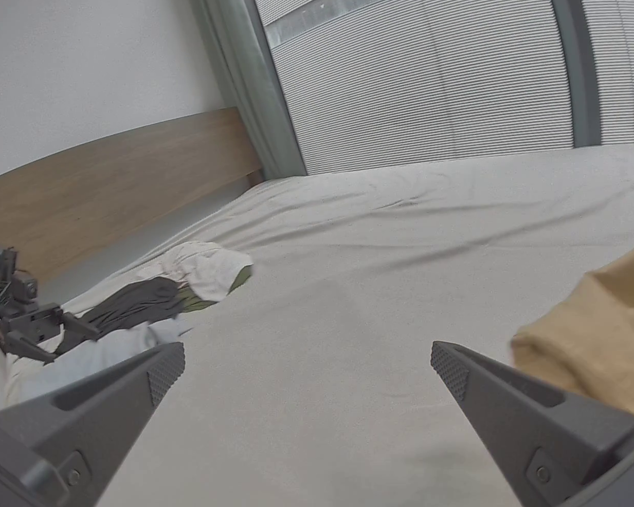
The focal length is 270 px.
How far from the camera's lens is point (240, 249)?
729 millimetres

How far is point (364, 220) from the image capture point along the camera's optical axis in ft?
2.20

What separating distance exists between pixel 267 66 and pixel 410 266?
1267mm

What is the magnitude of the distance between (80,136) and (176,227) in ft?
1.83

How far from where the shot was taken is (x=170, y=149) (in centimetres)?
103.9

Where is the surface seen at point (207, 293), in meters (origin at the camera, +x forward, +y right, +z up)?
(0.557, -0.236, -0.091)

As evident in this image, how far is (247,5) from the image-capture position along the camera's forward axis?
1.01 m

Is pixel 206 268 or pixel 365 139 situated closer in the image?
pixel 206 268

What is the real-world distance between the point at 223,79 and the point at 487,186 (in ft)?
4.58

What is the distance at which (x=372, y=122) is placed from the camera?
1.16 m

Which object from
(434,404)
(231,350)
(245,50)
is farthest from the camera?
(245,50)

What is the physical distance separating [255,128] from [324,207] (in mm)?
794

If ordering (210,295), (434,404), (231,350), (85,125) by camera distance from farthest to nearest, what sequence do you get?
(85,125) → (210,295) → (231,350) → (434,404)

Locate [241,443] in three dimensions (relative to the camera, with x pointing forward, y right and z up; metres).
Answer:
(0.266, -0.081, -0.216)

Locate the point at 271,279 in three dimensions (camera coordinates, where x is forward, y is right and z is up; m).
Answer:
(0.558, -0.095, -0.055)

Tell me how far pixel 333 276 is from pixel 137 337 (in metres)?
0.40

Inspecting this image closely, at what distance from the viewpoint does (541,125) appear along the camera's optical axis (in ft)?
2.68

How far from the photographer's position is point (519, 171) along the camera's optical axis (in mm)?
661

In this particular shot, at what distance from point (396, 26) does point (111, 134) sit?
1301mm

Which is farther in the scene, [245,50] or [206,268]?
[245,50]

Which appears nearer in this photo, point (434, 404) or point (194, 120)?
point (434, 404)

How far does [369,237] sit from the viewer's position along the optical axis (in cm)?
58.9

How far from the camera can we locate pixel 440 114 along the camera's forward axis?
1.00m
